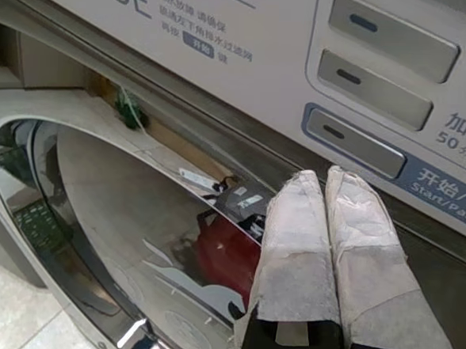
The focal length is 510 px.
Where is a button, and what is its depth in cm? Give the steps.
Pixel: (425, 52)
Opposite edges: (332, 10), (451, 66)
Size in pixels = √((451 - 332)² + (66 - 10)²) = 132 px
Real size ≈ 2.6 cm
Depth = focal length · real size / size in pixels = 510 · 2.6 / 132 = 10.0 cm
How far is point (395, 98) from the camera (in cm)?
11.0
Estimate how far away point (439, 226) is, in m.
0.129
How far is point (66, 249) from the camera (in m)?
0.547
